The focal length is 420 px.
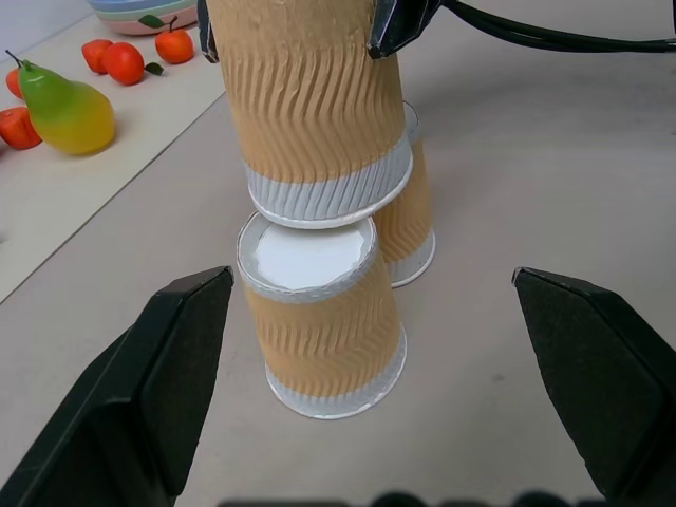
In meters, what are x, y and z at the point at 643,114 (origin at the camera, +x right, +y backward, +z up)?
(0.224, -0.301, 0.104)

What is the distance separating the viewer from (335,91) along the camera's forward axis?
0.396 ft

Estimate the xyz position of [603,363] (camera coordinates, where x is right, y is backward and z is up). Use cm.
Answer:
(4.5, -7.0, -1.9)

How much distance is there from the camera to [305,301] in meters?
0.141

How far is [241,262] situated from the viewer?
15.1 centimetres

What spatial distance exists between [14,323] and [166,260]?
106 mm

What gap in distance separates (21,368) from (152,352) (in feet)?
0.813

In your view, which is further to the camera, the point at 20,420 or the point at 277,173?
the point at 20,420

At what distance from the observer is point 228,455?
19.4 centimetres

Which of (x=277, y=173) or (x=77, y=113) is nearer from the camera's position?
(x=277, y=173)

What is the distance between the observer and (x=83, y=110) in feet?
1.164

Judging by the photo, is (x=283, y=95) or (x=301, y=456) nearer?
(x=283, y=95)

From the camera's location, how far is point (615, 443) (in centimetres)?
6.8

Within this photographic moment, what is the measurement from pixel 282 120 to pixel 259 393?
0.141m

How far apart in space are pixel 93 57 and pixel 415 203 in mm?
474

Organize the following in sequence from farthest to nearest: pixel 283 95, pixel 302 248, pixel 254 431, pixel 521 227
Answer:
pixel 521 227 > pixel 254 431 > pixel 302 248 > pixel 283 95

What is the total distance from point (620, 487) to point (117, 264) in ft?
0.972

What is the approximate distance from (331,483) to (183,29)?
0.610 metres

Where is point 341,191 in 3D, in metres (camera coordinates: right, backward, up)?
(0.001, -0.142, 0.022)

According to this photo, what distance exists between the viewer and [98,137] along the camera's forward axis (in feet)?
1.222

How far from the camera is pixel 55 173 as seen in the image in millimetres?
372

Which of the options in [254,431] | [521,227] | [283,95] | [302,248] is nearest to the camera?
[283,95]

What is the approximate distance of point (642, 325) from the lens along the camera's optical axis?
0.068 m
